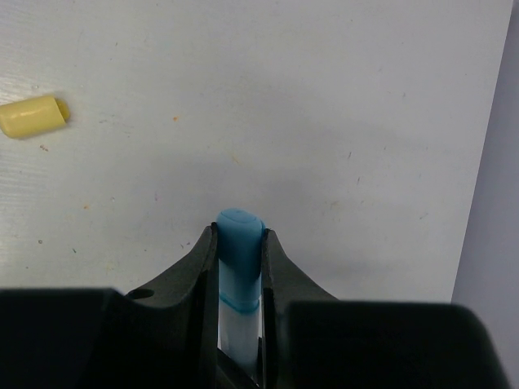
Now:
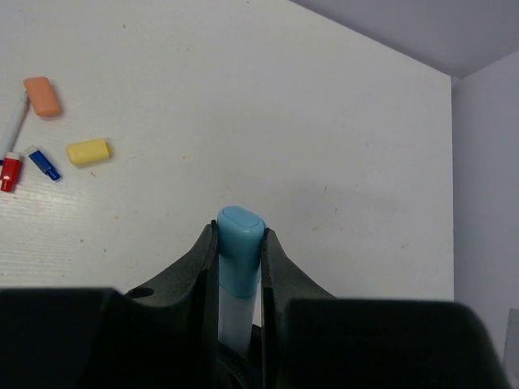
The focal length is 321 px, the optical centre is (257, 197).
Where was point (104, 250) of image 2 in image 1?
[73, 250]
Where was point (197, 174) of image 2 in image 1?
[193, 141]
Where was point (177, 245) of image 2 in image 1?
[168, 235]
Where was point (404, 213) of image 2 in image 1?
[428, 180]
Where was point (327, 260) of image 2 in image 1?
[341, 238]
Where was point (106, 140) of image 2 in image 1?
[58, 96]
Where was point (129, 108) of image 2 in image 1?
[89, 43]
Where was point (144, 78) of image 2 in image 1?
out of view
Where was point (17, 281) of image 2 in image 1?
out of view
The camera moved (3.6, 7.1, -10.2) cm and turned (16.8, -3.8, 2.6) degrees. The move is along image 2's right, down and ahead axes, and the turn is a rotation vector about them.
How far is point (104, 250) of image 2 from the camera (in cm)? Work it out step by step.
Same point in image 1: (73, 250)
Lens distortion: small
With the camera's turn undone = (73, 250) rotated by (-16.8, 3.8, -2.6) degrees = (89, 359)
Disparity in y = 359 − 250 = 109 px
Pixels from centre = 359 − 197 = 162 px
Depth = (focal length × move down − pixels from centre × move ahead) ÷ disparity = (321 × 7.1 − 162 × (-10.2)) ÷ 109 = (2279.1 − (-1652.4)) ÷ 109 = 3931.5 ÷ 109 = 36.1 cm
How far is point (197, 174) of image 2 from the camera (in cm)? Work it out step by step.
Same point in image 1: (193, 141)
Lens distortion: small
With the camera's turn undone = (193, 141) rotated by (-16.8, 3.8, -2.6) degrees = (215, 238)
Disparity in y = 238 − 174 = 64 px
Pixels from centre = 238 − 197 = 41 px
Depth = (focal length × move down − pixels from centre × move ahead) ÷ disparity = (321 × 7.1 − 41 × (-10.2)) ÷ 64 = (2279.1 − (-418.2)) ÷ 64 = 2697.3 ÷ 64 = 42.1 cm
